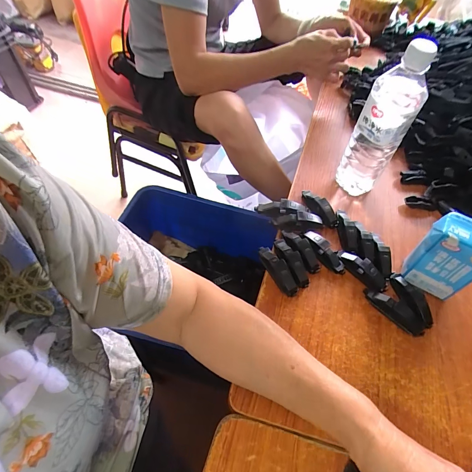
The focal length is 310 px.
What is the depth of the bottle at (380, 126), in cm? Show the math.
Opposite edges: (431, 39), (341, 188)
Real span ≈ 25.2 cm
Span in the image = √((431 - 341)² + (188 - 39)²) = 174 px
Depth = focal length × real span / span in the image = 310 × 25.2 / 174 = 44.9 cm
